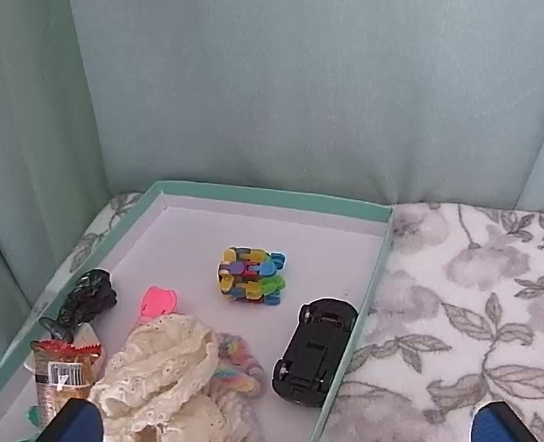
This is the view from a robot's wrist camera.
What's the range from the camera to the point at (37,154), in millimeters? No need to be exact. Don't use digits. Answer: three hundred forty-three millimetres
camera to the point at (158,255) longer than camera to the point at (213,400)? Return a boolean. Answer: true
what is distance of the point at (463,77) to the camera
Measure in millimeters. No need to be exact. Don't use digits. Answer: two hundred eighty-four millimetres
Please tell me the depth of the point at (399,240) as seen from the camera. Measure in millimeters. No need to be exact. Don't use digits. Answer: three hundred forty-eight millimetres
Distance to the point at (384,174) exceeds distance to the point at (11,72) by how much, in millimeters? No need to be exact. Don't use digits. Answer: seventy-two millimetres
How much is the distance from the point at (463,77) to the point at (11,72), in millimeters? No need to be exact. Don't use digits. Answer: three hundred thirty-five millimetres
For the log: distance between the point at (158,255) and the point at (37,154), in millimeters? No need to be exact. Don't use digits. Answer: one hundred forty-two millimetres
